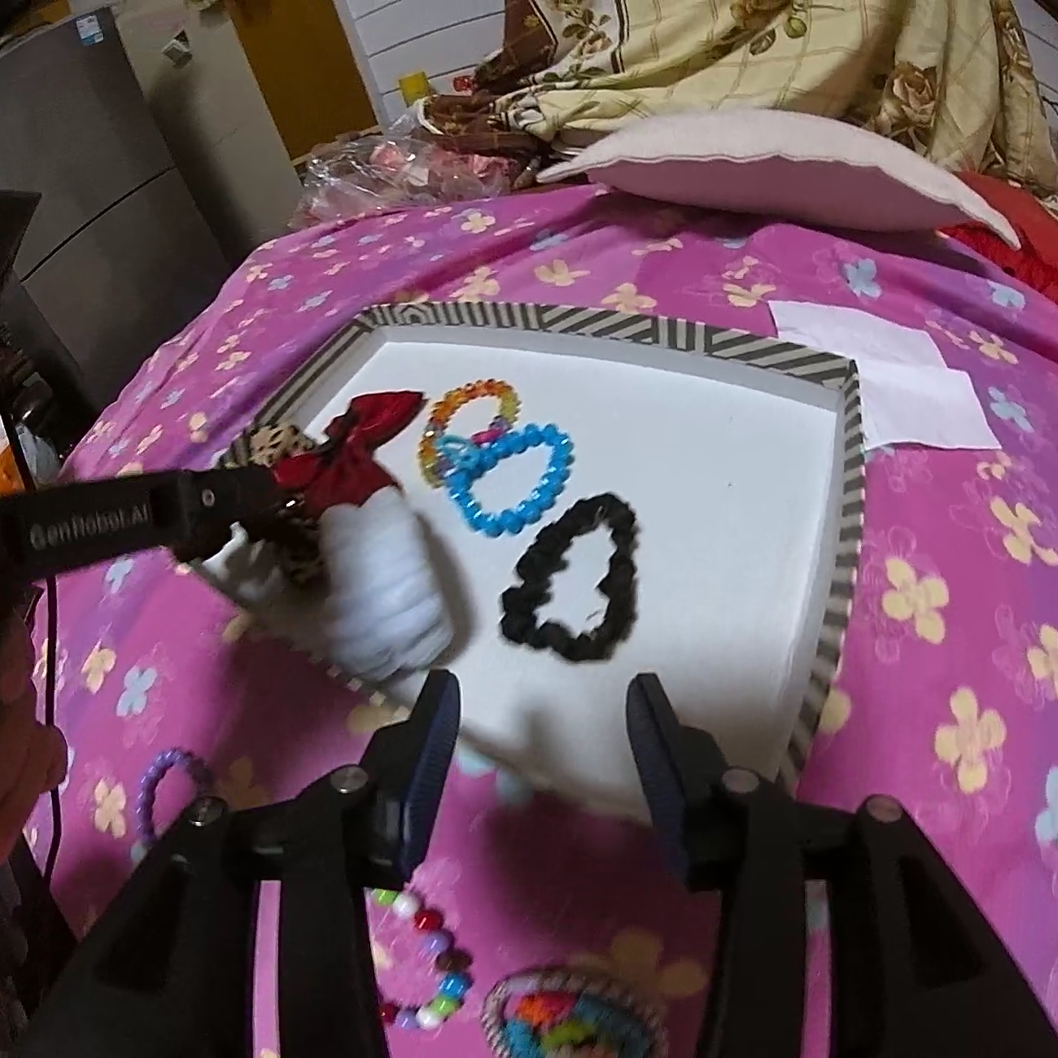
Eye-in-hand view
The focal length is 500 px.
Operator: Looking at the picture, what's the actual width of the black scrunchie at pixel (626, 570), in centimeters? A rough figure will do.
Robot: 5 centimetres.
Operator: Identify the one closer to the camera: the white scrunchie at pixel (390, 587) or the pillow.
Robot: The white scrunchie.
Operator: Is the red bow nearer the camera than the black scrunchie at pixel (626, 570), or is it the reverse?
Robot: The black scrunchie.
